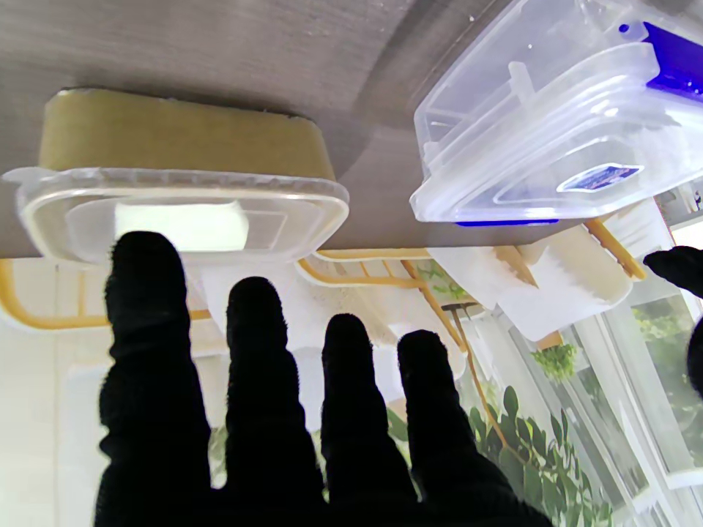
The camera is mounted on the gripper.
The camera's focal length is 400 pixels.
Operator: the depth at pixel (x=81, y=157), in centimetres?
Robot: ~17 centimetres
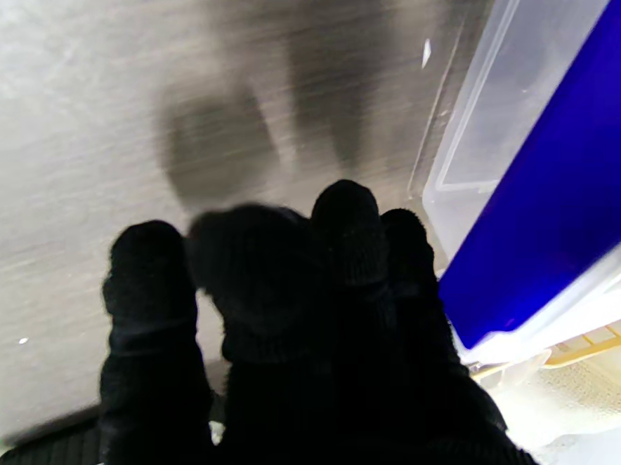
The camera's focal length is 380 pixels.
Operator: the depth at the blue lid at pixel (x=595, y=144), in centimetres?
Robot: ~7 centimetres
